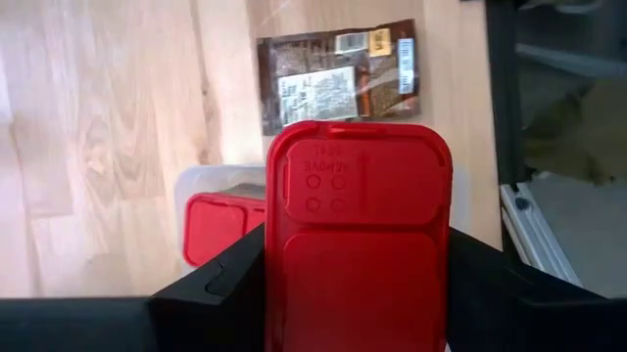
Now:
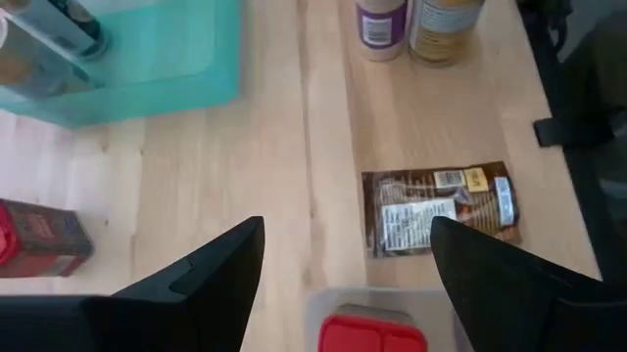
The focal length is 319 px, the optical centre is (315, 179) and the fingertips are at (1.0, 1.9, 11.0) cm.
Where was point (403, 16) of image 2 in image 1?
out of view
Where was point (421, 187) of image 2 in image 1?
[321, 54]
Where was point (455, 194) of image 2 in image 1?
[356, 61]
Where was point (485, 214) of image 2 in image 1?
[384, 83]
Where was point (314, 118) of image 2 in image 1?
out of view
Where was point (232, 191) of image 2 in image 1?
[113, 66]
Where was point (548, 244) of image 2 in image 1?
[449, 114]
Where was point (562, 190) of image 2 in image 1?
[475, 52]
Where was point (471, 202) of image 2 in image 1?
[371, 70]
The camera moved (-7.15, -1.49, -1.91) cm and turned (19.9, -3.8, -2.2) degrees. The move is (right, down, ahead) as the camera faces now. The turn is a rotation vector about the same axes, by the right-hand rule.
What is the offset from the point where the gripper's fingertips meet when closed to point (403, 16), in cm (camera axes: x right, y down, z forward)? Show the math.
Same point in image 1: out of view, so can't triangulate
Depth by eye ~ 28.8 cm
Right of the camera ~ 8.0 cm
Down from the camera ~ -14.9 cm
From the fingertips = (right, down, depth) - fingertips = (8.0, -14.9, 28.8) - (1.0, 1.9, 11.0) = (7.0, -16.8, 17.8) cm
If I closed now, would that point be between the fingertips? no
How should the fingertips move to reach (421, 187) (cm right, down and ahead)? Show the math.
Same point in image 1: (321, 54)
Lens distortion: small
With the camera's turn undone = (321, 54) rotated by (-19.9, 3.8, 2.2) degrees = (344, 171)
Disparity in x = 344 - 421 = -77 px
Pixels from centre = 344 - 315 = 29 px
Depth = (focal length * move right - pixels from centre * move ahead) / disparity = (319 * (-7.15) - 29 * (-1.91)) / (-77) = (-2280.85 - (-55.39)) / (-77) = -2225.46 / (-77) = 28.9 cm
Right of the camera = (x - centre x) * depth / focal length = (421 - 315) * 28.9 / 319 = 9.6 cm
Down from the camera = (y - centre y) * depth / focal length = (187 - 179) * 28.9 / 319 = 0.7 cm
From the fingertips = (right, down, depth) - fingertips = (9.6, 0.7, 28.9) - (1.0, 1.9, 11.0) = (8.6, -1.2, 17.9) cm
If I closed now, would that point be between the fingertips? no
